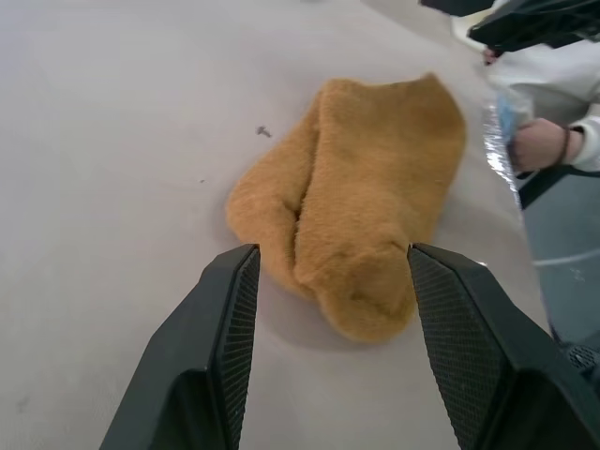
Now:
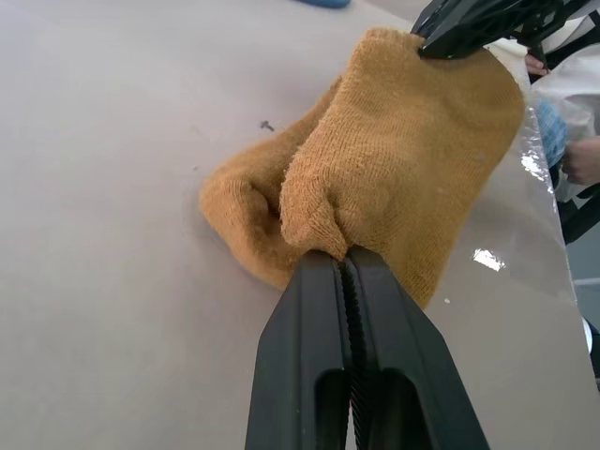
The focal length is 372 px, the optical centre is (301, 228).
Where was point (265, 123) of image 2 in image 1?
[262, 128]
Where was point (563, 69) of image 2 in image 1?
[509, 58]
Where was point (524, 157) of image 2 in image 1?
[489, 155]
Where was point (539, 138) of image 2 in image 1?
[500, 136]
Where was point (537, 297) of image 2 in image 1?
[508, 290]
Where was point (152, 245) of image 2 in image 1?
[179, 262]
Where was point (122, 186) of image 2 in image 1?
[139, 201]
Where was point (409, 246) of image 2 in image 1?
moved
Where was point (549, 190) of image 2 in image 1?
[511, 188]
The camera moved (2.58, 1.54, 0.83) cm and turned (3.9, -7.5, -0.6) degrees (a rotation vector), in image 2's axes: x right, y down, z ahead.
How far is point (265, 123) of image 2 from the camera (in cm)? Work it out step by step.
Match in image 1: (262, 128)
Lens distortion: small
Corrected for the turn = (262, 128) rotated by (-3.9, 7.5, 0.6) degrees = (312, 155)
Disparity in x = 312 - 265 = 47 px
Pixels from centre = 312 - 301 = 11 px
Depth = (focal length · move right - pixels from centre · move ahead) / disparity = (372 · 2.58 - 11 · 0.83) / 47 = (959.76 - 9.13) / 47 = 950.63 / 47 = 20.2 cm
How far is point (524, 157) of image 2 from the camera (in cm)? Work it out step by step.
Match in image 1: (489, 155)
Lens distortion: small
Corrected for the turn = (489, 155) rotated by (-3.9, 7.5, 0.6) degrees = (553, 179)
Disparity in x = 553 - 524 = 29 px
Pixels from centre = 553 - 301 = 252 px
Depth = (focal length · move right - pixels from centre · move ahead) / disparity = (372 · 2.58 - 252 · 0.83) / 29 = (959.76 - 209.16) / 29 = 750.6 / 29 = 25.9 cm
